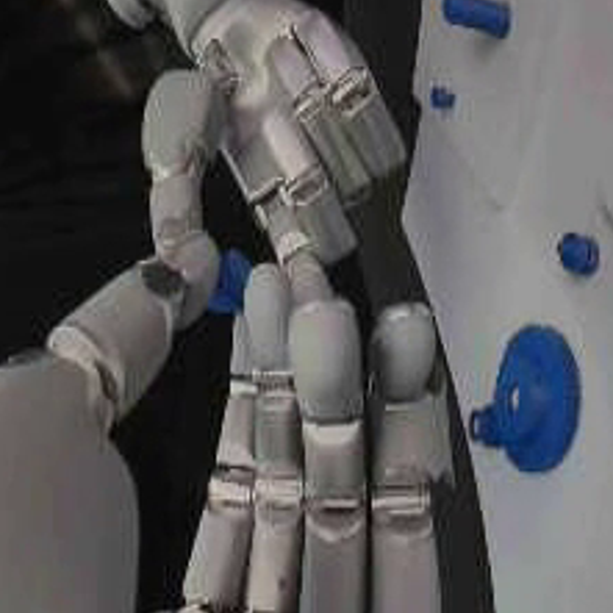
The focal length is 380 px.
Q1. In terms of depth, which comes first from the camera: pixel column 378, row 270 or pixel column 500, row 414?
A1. pixel column 500, row 414

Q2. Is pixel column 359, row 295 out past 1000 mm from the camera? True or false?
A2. false

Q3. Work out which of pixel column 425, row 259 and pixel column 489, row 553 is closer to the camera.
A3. pixel column 489, row 553

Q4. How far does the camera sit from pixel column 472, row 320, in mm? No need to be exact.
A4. 278

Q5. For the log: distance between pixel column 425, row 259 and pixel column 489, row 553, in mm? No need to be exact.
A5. 218

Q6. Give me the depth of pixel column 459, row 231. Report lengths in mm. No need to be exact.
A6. 299

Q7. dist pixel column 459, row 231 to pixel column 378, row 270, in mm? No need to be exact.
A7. 270

